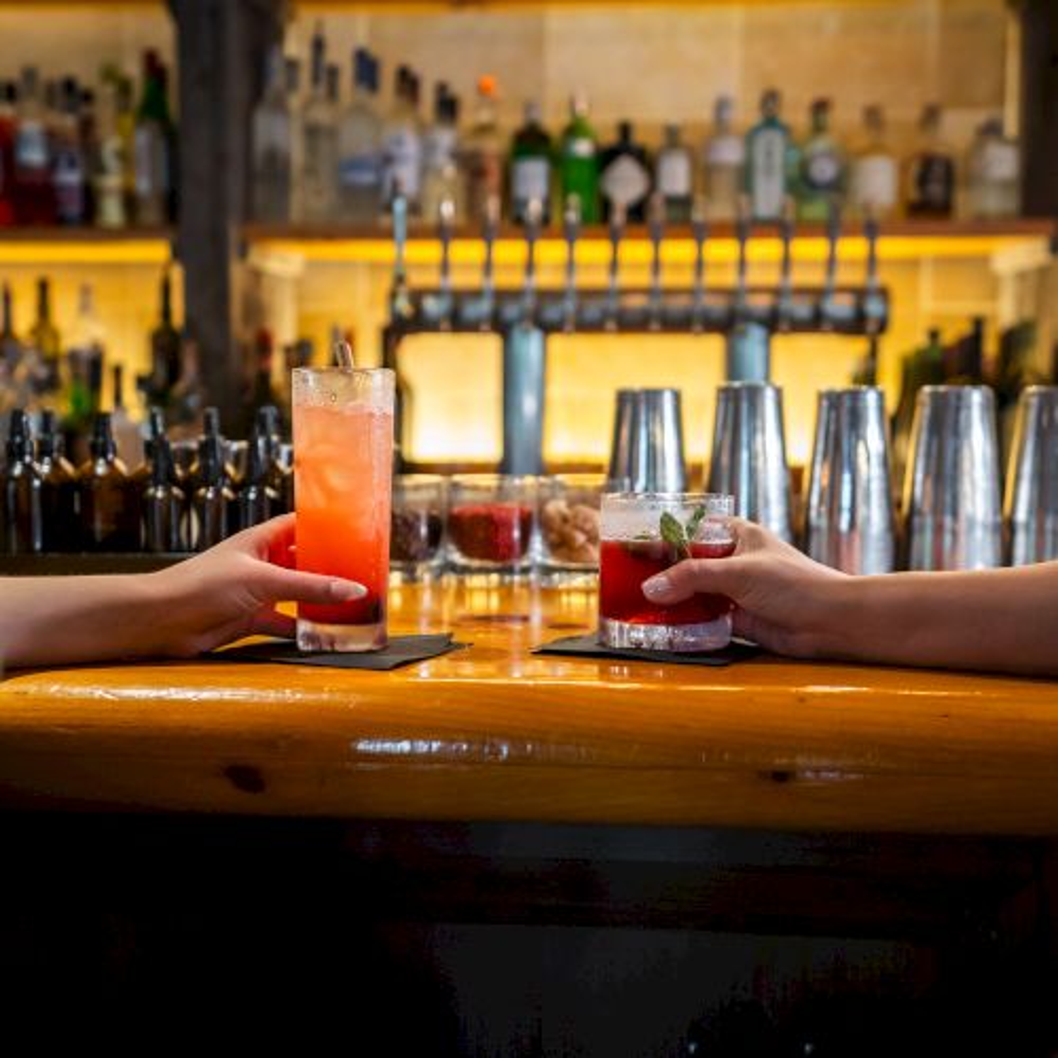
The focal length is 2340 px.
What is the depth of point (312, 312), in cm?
382.0
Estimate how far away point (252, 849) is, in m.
1.91
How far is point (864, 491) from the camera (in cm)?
227.7
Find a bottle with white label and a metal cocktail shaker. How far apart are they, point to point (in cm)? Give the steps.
Bottle with white label: pixel (360, 144), depth ~ 363.0 cm
Metal cocktail shaker: pixel (851, 483), depth ~ 227.9 cm
Gap in the image plane ~ 79.7 cm
Depth gap = 363.0 - 227.9 = 135.1 cm
Distance = sqrt(gap in the image plane**2 + depth gap**2) = sqrt(79.7**2 + 135.1**2) = 156.9 cm
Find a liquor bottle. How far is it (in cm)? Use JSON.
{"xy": [318, 140], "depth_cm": 362.8}
